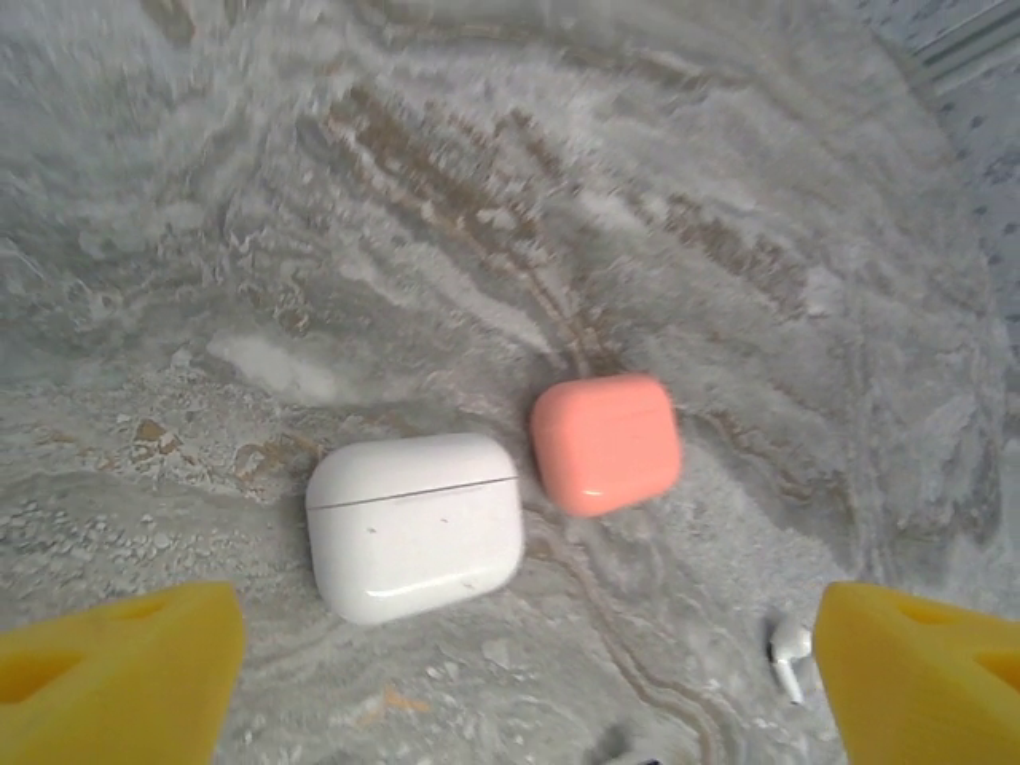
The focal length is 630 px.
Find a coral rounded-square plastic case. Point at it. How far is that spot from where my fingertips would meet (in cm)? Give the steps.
Where the fingertips would meet: pixel (519, 614), depth ≈ 9.3 cm
Coral rounded-square plastic case: pixel (604, 443), depth ≈ 20.0 cm
Forward = object depth − fingertip depth = 20.0 − 9.3 = 10.7 cm
Right of the fingertips ≈ 2.9 cm
Down from the fingertips ≈ -1.5 cm
Total distance = √(forward² + right² + down²) = √(10.7² + 2.9² + (-1.5)²) = 11.2 cm
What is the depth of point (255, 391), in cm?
15.9
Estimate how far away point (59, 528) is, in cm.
12.9
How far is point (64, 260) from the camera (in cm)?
13.9
